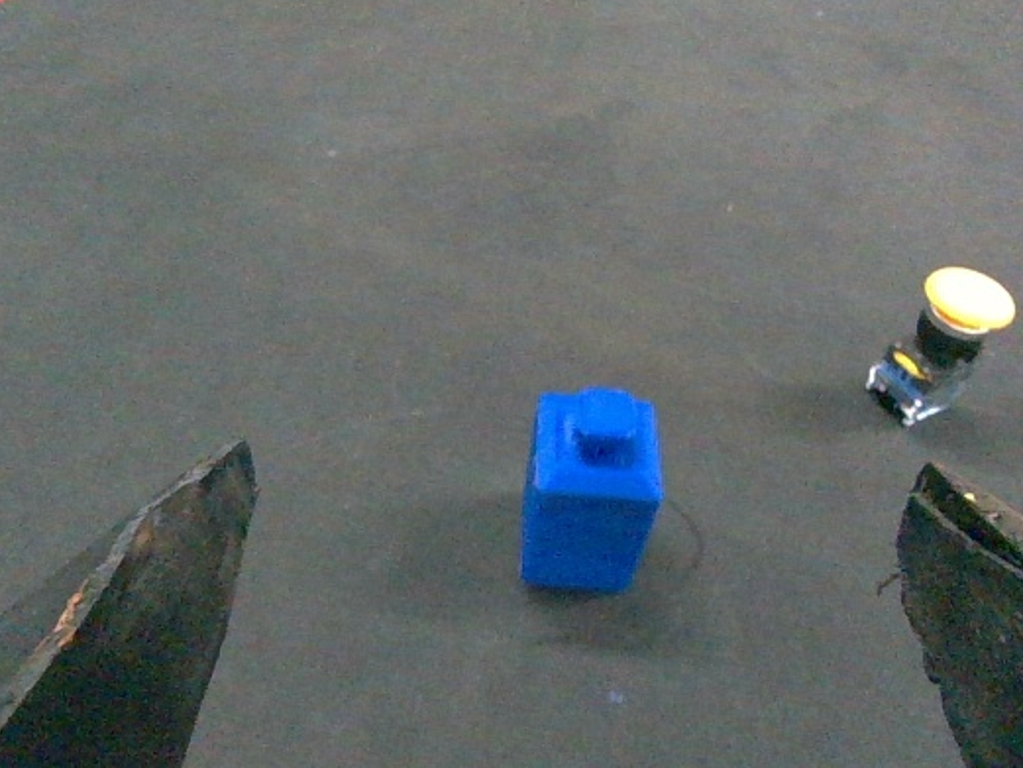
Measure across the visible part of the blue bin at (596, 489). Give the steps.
Real size ≈ 4.9 cm
Opposite edges: (527, 482), (662, 496)
Size in pixels = √((662 - 527)² + (496 - 482)²) = 136 px
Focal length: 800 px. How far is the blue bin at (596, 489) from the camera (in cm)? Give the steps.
Distance = focal length · real size / size in pixels = 800 · 4.9 / 136 = 28.8 cm
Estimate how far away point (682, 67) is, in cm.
73.6
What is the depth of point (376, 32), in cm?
73.7
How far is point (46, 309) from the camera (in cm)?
43.4
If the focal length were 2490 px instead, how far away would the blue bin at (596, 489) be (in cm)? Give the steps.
Distance = focal length · real size / size in pixels = 2490 · 4.9 / 136 = 89.7 cm
